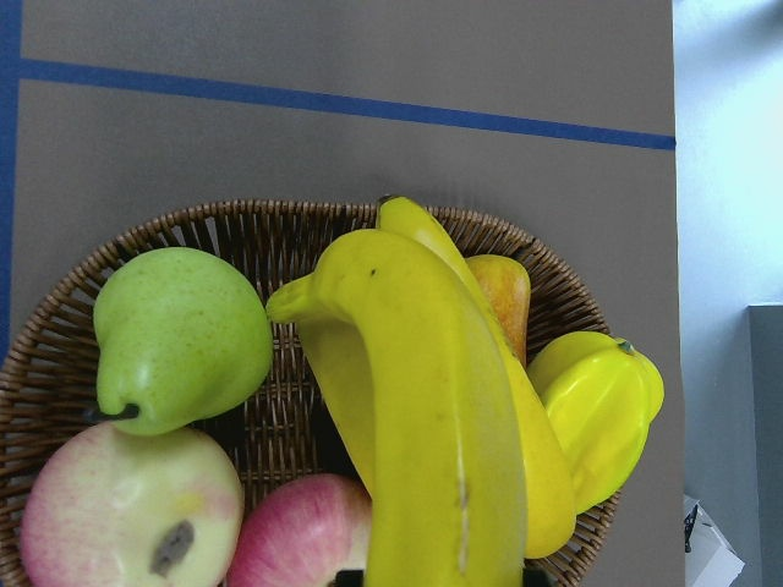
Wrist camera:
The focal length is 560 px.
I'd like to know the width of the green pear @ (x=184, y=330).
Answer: 6.5 centimeters
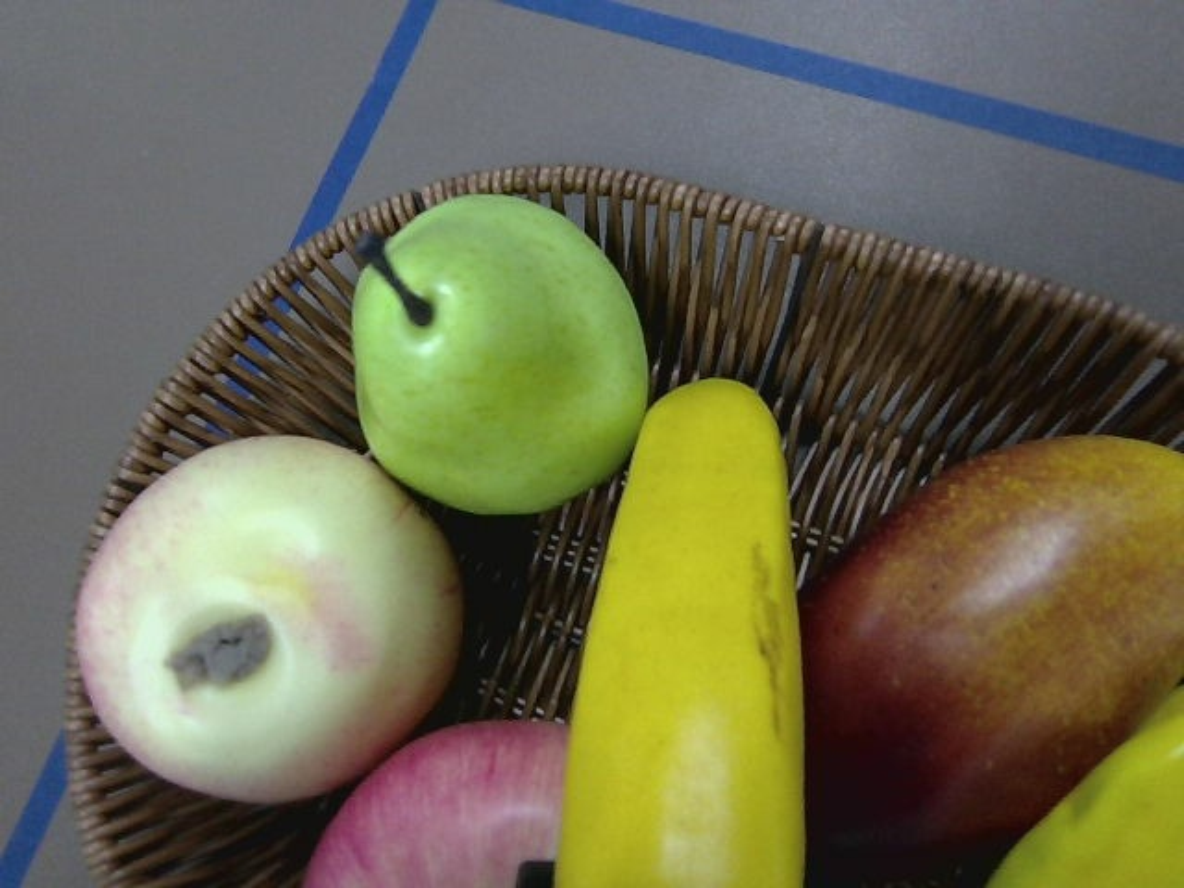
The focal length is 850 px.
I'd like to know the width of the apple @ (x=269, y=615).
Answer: 7.7 centimeters
